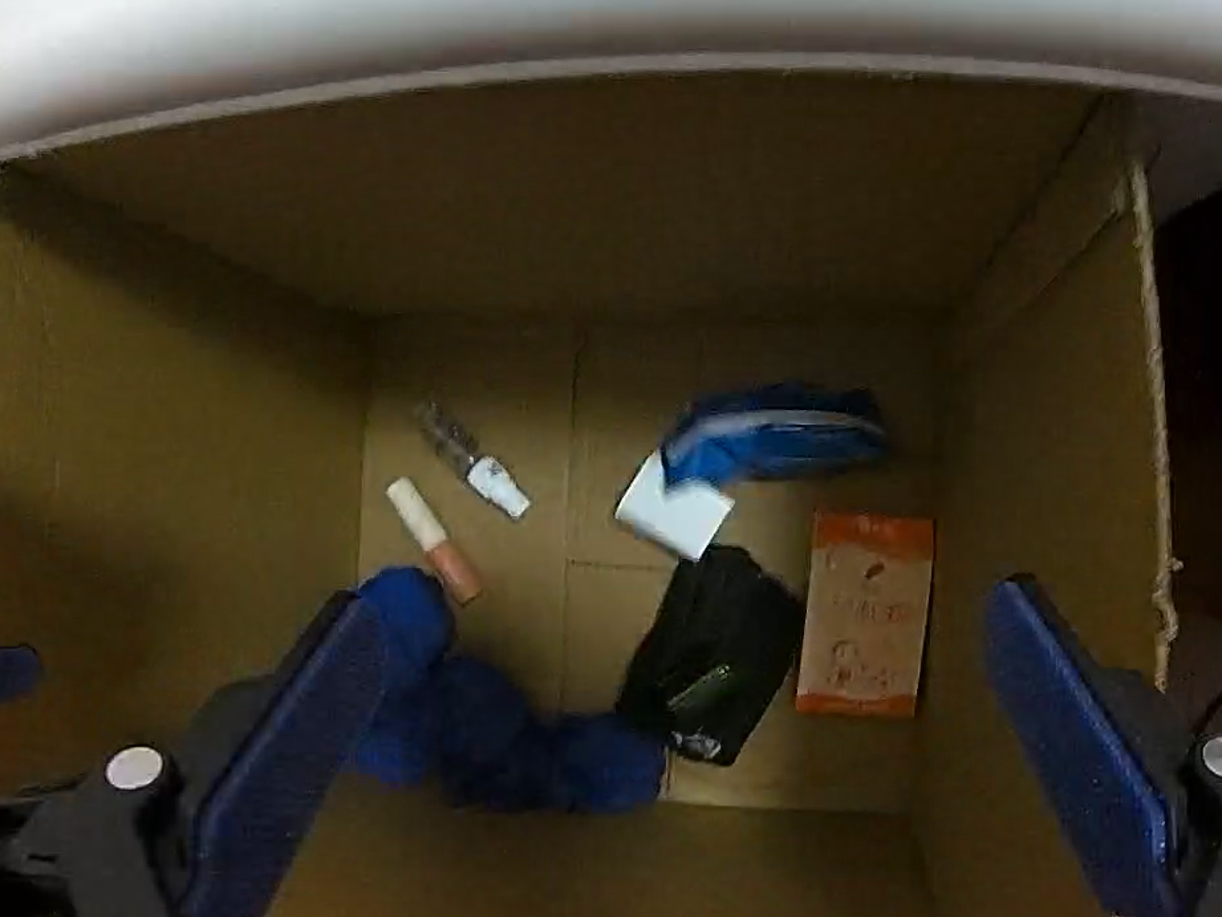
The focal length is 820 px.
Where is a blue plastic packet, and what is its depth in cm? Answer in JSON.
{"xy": [783, 430], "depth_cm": 41.5}
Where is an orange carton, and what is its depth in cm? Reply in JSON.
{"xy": [872, 568], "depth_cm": 41.2}
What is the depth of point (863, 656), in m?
0.407
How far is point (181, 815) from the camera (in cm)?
6.1
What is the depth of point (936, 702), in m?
0.368
